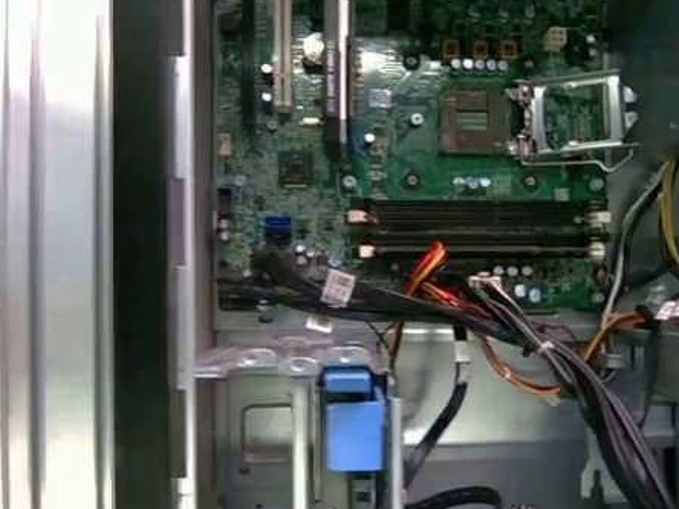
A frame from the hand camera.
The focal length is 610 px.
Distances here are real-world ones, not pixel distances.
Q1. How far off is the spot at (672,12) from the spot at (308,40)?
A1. 20.4 centimetres

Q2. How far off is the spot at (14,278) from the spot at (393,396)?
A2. 27.1 centimetres

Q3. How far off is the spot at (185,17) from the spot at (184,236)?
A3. 8.0 centimetres

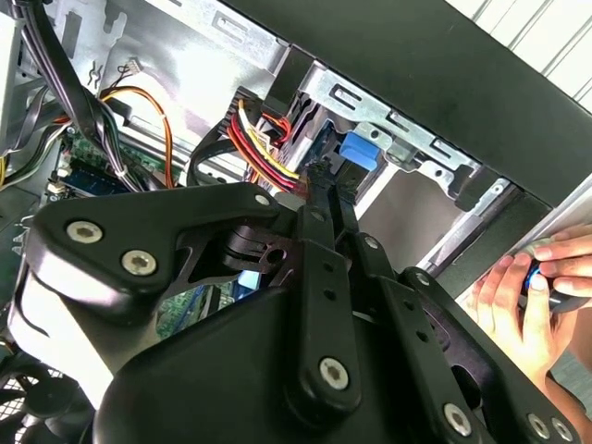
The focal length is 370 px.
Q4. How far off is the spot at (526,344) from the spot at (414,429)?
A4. 38.9 centimetres

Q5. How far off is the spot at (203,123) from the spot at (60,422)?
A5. 29.5 centimetres

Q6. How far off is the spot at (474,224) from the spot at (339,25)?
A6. 10.5 centimetres

